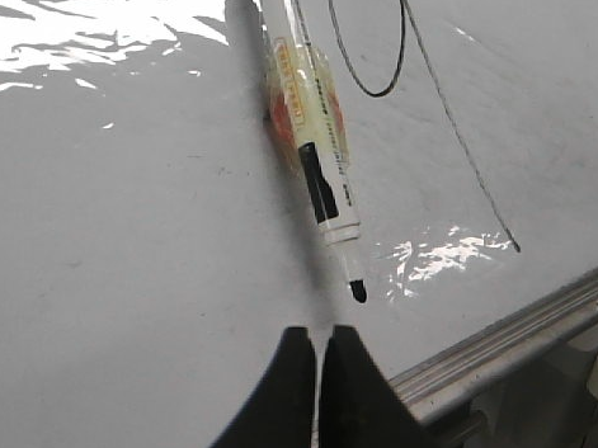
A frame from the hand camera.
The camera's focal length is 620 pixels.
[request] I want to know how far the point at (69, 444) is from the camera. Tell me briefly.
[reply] Maybe 188 millimeters.
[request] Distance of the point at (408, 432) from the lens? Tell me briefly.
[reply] About 80 millimeters from the camera.
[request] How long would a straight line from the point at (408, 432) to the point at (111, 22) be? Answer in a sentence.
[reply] The distance is about 185 millimeters.
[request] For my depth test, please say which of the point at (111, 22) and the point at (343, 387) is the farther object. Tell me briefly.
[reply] The point at (111, 22), I'd say.
